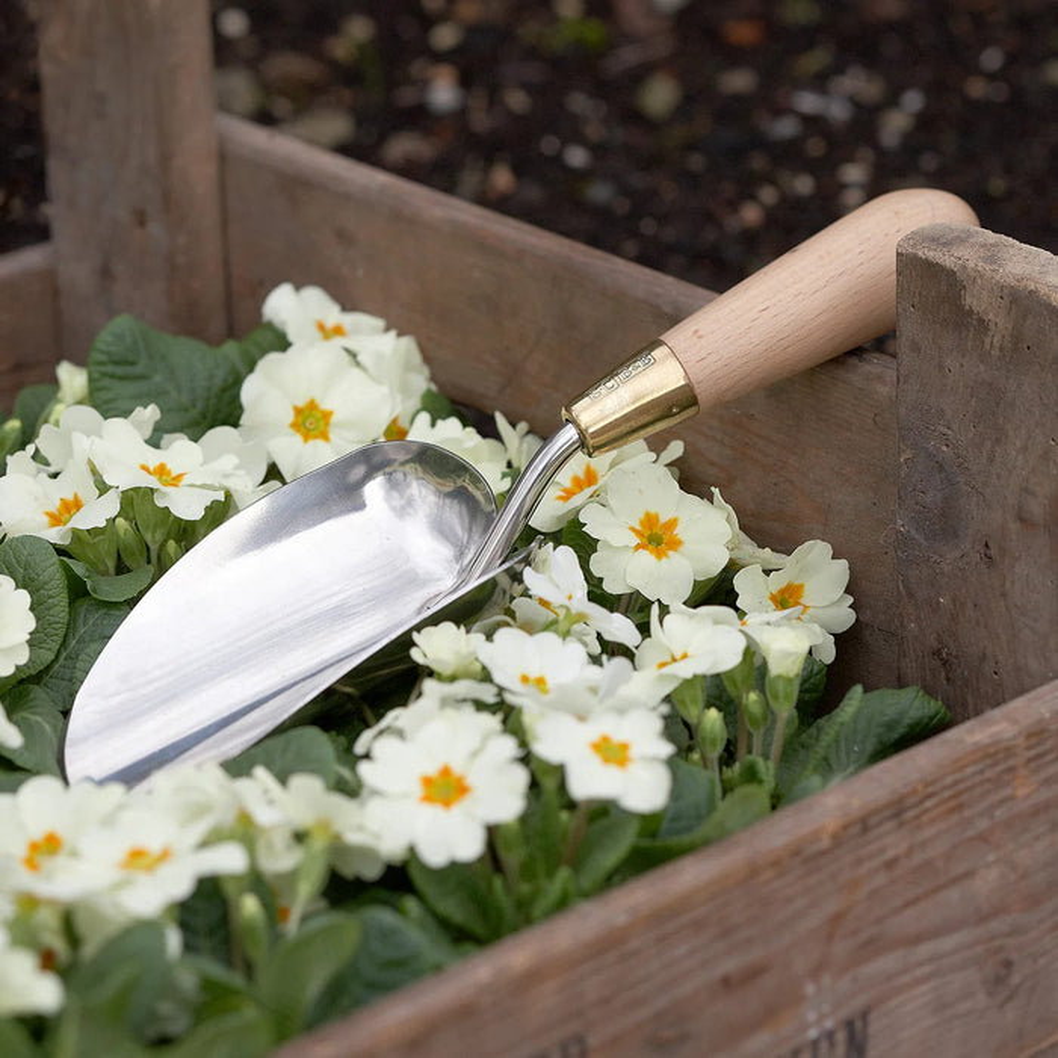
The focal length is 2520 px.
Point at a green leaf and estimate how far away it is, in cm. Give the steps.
Pixel: (856, 738)
Opposite edges: (776, 779), (934, 699)
Size in pixels = sqrt((934 - 776)**2 + (779 - 699)**2) = 177 px
Physical size ~ 4.9 cm
Depth = focal length * physical size / size in pixels = 2520 * 4.9 / 177 = 69.8 cm
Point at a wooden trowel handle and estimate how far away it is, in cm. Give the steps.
Pixel: (768, 322)
Opposite edges: (584, 437), (962, 201)
Size in pixels = sqrt((962 - 584)**2 + (437 - 201)**2) = 446 px
Physical size ~ 13.0 cm
Depth = focal length * physical size / size in pixels = 2520 * 13.0 / 446 = 73.5 cm
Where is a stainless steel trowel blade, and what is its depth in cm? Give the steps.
Pixel: (277, 608)
Opposite edges: (65, 762), (470, 469)
Size in pixels = sqrt((470 - 65)**2 + (762 - 469)**2) = 500 px
Physical size ~ 14.8 cm
Depth = focal length * physical size / size in pixels = 2520 * 14.8 / 500 = 74.6 cm
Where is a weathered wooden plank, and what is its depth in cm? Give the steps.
Pixel: (564, 340)
Opposite edges: (224, 159), (890, 517)
Size in pixels = sqrt((890 - 224)**2 + (517 - 159)**2) = 756 px
Physical size ~ 25.6 cm
Depth = focal length * physical size / size in pixels = 2520 * 25.6 / 756 = 85.3 cm
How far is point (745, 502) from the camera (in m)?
0.790
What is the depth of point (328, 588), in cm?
75.4
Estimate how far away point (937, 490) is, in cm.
71.5
